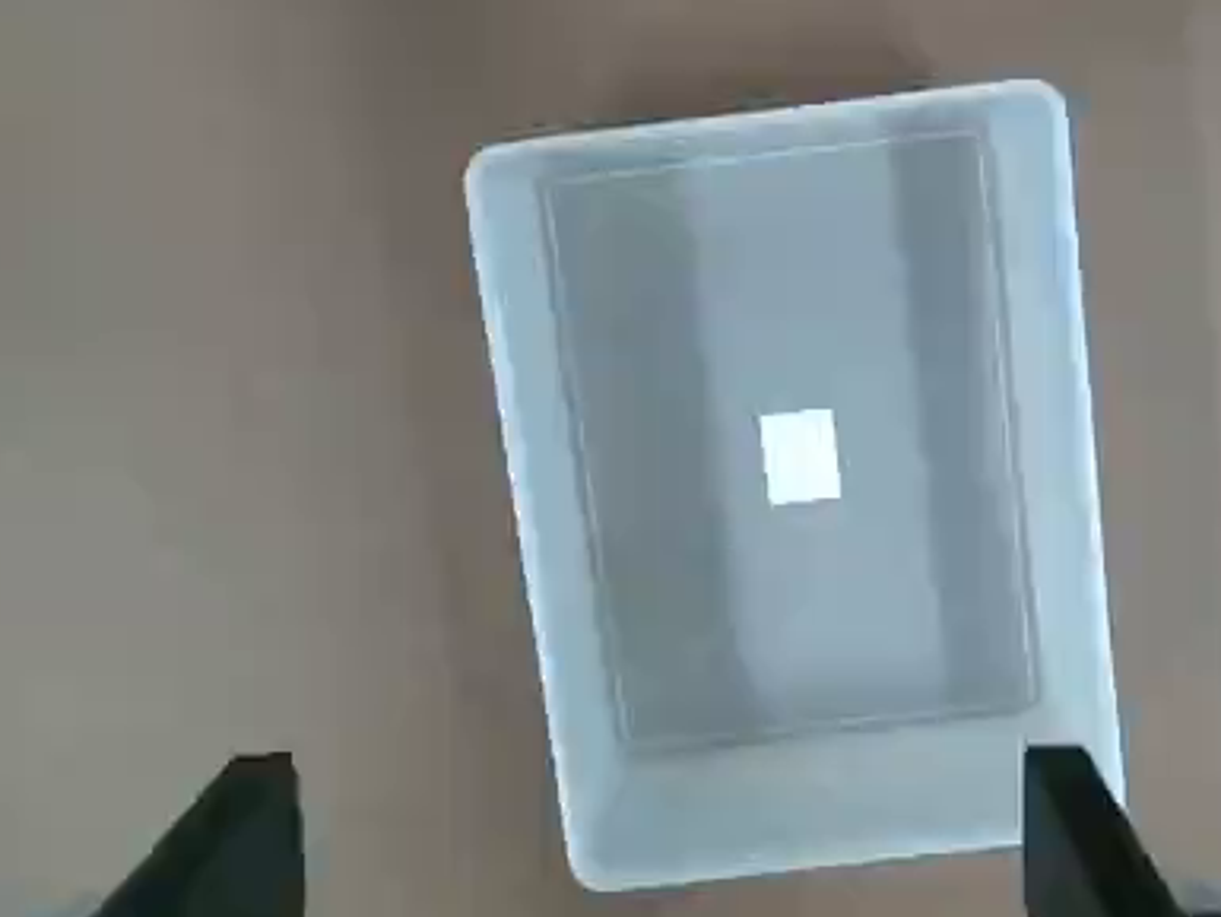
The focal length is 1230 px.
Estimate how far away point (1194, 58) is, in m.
0.574
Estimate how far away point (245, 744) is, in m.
0.625
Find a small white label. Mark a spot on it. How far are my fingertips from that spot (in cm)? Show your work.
Where the fingertips would meet: pixel (672, 756), depth: about 15.6 cm
Small white label: pixel (803, 471), depth: about 60.2 cm
Ahead = object depth - fingertip depth = 60.2 - 15.6 = 44.6 cm
Right of the fingertips: about 4.0 cm
Down from the fingertips: about 1.6 cm
Distance = sqrt(ahead^2 + right^2 + down^2) = sqrt(44.6^2 + 4.0^2 + 1.6^2) = 44.8 cm
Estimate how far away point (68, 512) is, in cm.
61.0
